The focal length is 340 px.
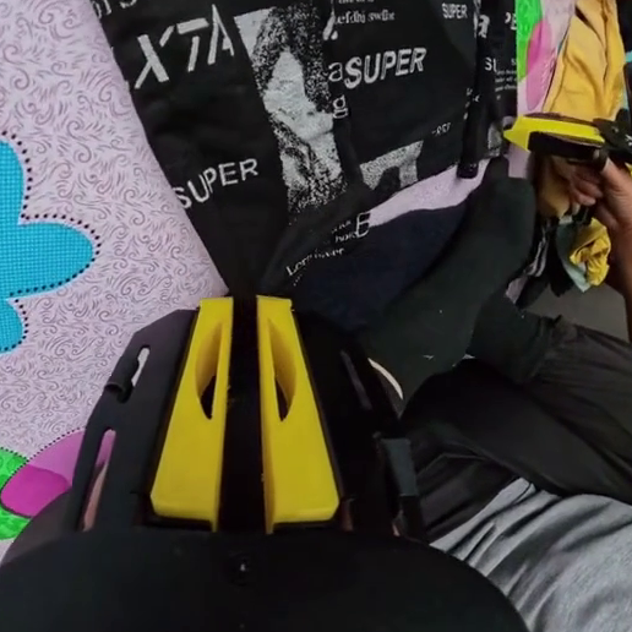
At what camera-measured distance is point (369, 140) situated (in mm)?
229

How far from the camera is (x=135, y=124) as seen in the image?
0.133 meters

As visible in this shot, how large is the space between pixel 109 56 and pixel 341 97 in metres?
0.135

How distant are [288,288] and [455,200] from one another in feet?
0.865

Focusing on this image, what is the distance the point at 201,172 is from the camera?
16.0 centimetres

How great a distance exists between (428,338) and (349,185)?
0.196m

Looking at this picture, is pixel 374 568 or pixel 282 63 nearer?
pixel 374 568

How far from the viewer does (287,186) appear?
200 mm

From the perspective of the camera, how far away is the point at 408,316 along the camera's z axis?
1.173 feet

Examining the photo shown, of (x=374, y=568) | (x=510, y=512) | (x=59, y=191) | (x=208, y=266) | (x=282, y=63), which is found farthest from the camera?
(x=510, y=512)

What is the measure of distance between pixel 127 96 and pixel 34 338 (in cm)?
14.1

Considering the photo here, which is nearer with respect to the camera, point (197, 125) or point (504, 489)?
point (197, 125)

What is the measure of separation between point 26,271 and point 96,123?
0.082 metres

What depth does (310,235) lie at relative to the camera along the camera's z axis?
0.749 ft

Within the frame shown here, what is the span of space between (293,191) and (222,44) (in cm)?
9.6

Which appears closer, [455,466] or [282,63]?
[282,63]

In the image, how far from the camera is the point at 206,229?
0.588ft

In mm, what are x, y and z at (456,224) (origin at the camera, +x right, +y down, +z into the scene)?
(170, -105, 396)

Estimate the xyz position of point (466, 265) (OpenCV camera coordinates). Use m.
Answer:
(0.173, -0.056, 0.383)

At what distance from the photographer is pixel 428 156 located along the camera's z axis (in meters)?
0.292

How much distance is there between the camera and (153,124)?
0.431 ft

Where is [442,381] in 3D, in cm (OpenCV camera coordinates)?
(17.5, 8.7, 46.3)

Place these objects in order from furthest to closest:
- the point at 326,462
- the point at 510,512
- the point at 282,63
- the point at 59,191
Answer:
1. the point at 510,512
2. the point at 282,63
3. the point at 59,191
4. the point at 326,462
